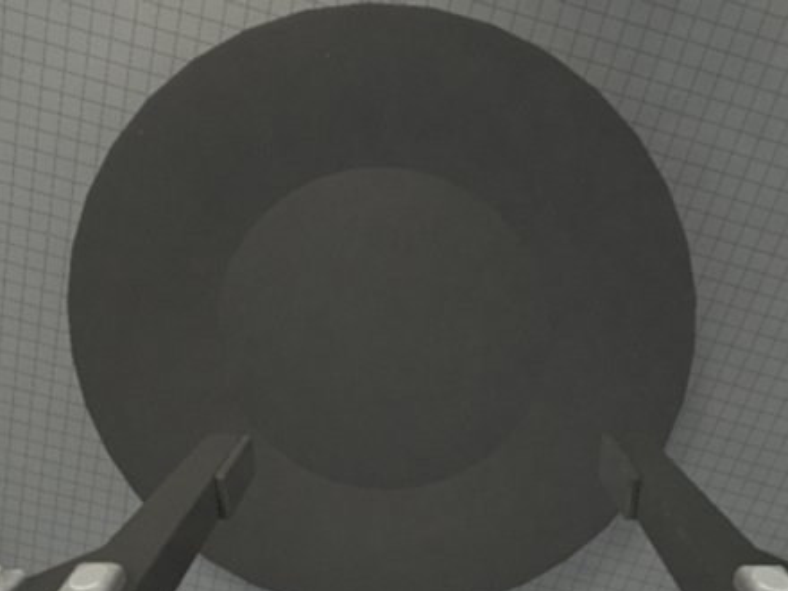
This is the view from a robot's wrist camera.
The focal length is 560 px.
how far r the fingers from the plate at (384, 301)
[A] 70 mm
[B] 40 mm
[C] 121 mm
[D] 23 mm
[C] 121 mm
Compared with the jaws, is the point at (659, 362) on the left or the right?
[A] left
[B] right
[B] right
Measure the gap from the fingertips to the point at (151, 56).
[A] 101 mm
[B] 197 mm
[B] 197 mm
If the hand keeps moving straight where it points, how far until the fingertips are level with the point at (659, 362)?
[A] 103 mm
[B] 39 mm
[C] 63 mm
[A] 103 mm
